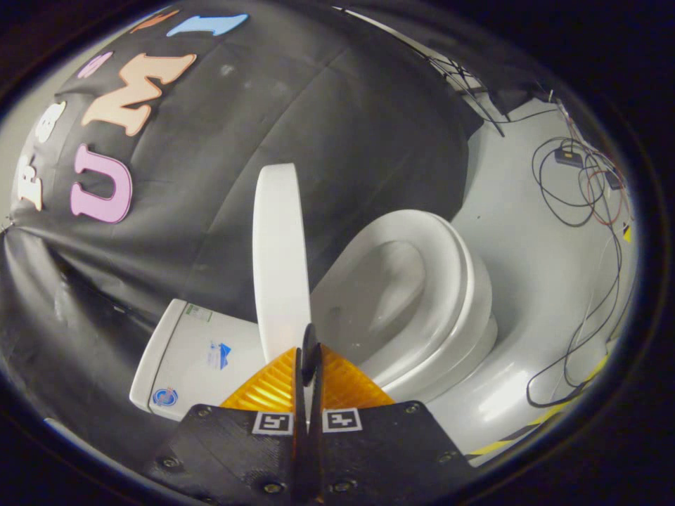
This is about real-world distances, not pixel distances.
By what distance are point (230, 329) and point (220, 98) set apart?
0.722 meters

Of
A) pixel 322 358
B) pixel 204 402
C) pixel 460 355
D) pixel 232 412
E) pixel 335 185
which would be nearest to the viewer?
pixel 232 412

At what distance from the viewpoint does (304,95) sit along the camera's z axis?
47.5cm

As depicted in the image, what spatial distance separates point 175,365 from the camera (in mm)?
322

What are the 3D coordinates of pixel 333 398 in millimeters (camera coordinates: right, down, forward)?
(1, 75, 84)

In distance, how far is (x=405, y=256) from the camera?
373 mm

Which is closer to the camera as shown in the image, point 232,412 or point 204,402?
point 232,412

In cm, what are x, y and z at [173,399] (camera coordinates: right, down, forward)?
(-29.1, 31.2, 25.6)

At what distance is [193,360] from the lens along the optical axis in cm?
36.1

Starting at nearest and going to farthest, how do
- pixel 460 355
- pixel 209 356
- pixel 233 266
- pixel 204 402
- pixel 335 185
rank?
pixel 460 355 → pixel 204 402 → pixel 209 356 → pixel 335 185 → pixel 233 266

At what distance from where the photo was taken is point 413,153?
0.609m

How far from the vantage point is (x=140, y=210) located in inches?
21.13

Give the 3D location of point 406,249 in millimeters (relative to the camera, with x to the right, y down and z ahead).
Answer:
(112, -6, 360)

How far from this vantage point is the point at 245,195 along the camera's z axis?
0.601 m

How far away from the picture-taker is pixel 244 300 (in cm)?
78.9

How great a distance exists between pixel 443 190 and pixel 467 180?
0.120 meters

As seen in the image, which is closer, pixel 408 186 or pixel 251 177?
pixel 251 177

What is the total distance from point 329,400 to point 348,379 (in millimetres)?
20

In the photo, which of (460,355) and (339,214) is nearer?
(460,355)

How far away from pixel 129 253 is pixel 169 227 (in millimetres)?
238

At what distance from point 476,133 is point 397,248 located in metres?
0.770

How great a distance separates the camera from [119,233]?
54.3 centimetres

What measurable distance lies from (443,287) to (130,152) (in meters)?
0.875
